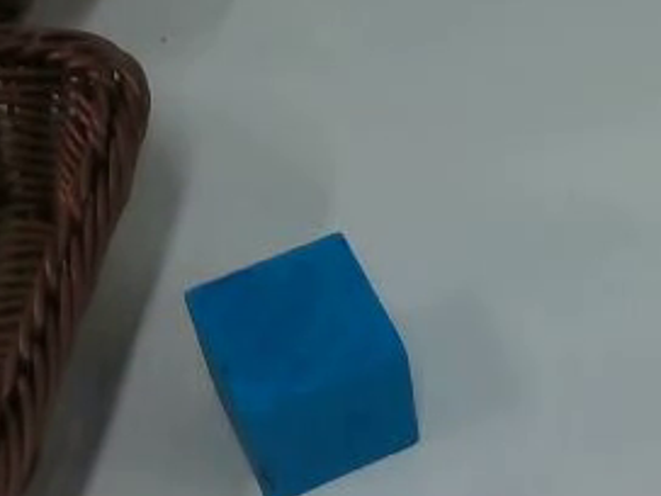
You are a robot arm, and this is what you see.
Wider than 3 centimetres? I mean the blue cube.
yes
